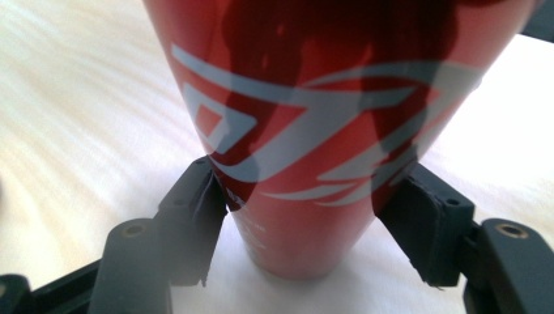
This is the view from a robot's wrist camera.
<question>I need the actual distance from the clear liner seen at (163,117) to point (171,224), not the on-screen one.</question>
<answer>Not in frame</answer>
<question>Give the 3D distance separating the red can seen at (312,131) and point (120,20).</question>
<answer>30.8 centimetres</answer>
